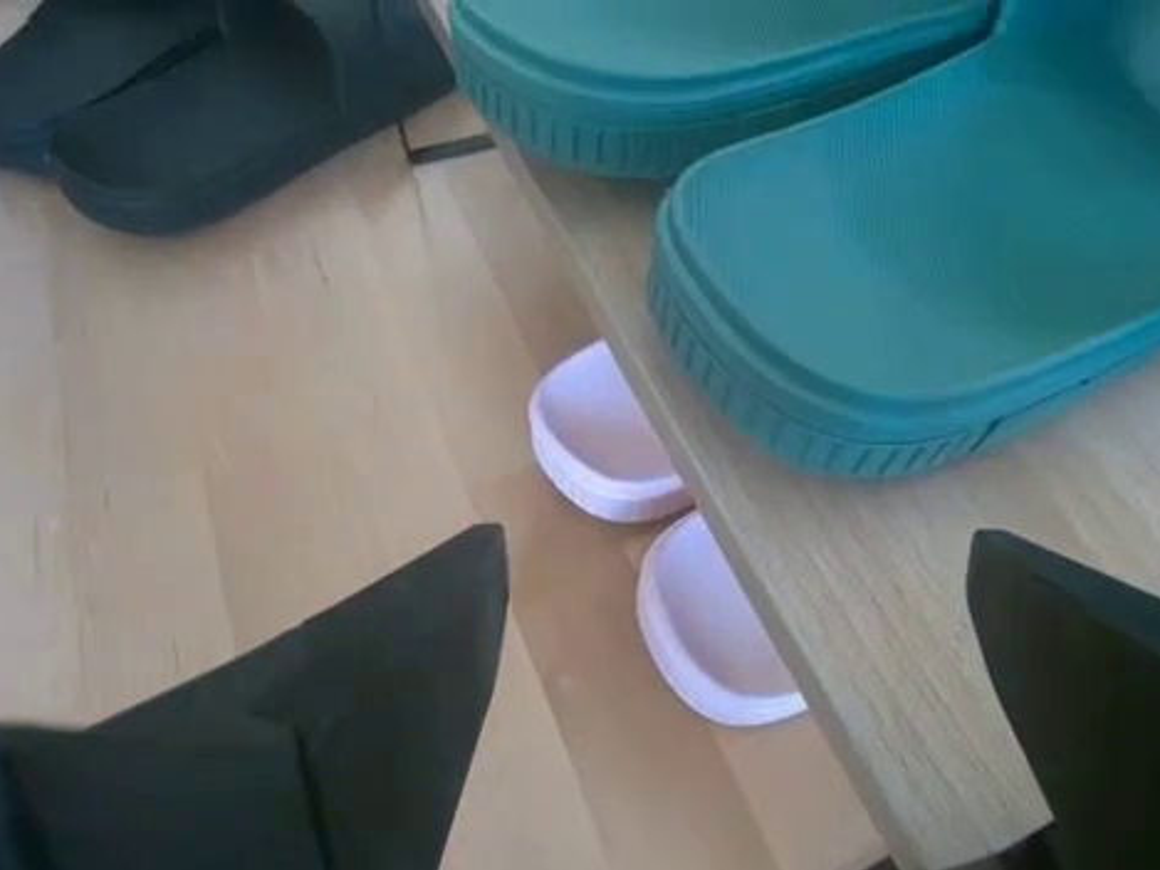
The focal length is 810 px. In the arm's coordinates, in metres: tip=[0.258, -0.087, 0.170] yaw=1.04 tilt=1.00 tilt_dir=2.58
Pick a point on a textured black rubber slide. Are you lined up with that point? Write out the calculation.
Textured black rubber slide: pixel (320, 70)
Going straight down, the gripper lands at: (669, 852)
Gap right in the picture ≈ -0.183 m
Gap up in the picture ≈ 0.352 m
Picture right, in the arm's axes = (cos(yaw), sin(yaw)) = (cos(1.04), sin(1.04)) = (0.506, 0.862)
Picture up, in the arm's axes = (-sin(yaw), cos(yaw)) = (-0.862, 0.506)
Move = gap right × picture right + gap up × picture up = -0.183 × (0.506, 0.862) + 0.352 × (-0.862, 0.506) = (-0.396, 0.020) m
New position = tip + move = (0.258, -0.087) + (-0.396, 0.020) = (-0.138, -0.067) m
Distance to move = √((-0.396)² + 0.020²) = 0.397 m
Lined up (within 0.02 m)? 0.397 ≥ 0.02, so no
